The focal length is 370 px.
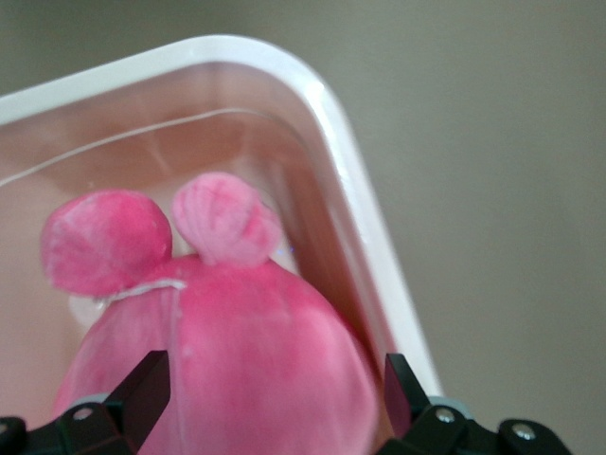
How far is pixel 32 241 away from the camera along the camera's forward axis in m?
0.25

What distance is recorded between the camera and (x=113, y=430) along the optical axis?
0.10m

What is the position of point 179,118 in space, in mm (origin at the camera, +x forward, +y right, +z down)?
(213, -73, -64)

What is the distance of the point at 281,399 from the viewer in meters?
0.17

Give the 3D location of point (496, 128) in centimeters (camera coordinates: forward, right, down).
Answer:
(30.9, 16.3, -8.5)

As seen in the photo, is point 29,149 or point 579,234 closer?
point 29,149

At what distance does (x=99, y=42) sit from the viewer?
30.2 centimetres

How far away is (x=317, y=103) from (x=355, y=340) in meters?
0.12

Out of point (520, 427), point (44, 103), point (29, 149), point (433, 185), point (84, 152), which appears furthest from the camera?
point (433, 185)

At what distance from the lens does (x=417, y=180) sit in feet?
1.00

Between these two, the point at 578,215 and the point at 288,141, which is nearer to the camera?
the point at 288,141

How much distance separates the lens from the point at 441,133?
0.31 metres

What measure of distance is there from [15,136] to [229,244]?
0.373ft

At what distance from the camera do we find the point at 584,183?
310 millimetres

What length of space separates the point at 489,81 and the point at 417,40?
7.1 centimetres

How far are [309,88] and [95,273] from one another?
0.473 ft

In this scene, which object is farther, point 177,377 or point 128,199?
point 128,199

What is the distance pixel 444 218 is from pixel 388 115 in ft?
0.32

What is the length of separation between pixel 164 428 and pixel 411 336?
0.12 meters

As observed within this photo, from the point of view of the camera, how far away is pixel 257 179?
29.8 cm

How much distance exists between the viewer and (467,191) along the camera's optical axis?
306 millimetres

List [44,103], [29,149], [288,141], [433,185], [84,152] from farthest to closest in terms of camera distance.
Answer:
[433,185] > [288,141] > [84,152] > [29,149] > [44,103]

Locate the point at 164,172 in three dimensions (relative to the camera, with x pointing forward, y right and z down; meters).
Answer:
(0.282, -0.109, -0.044)
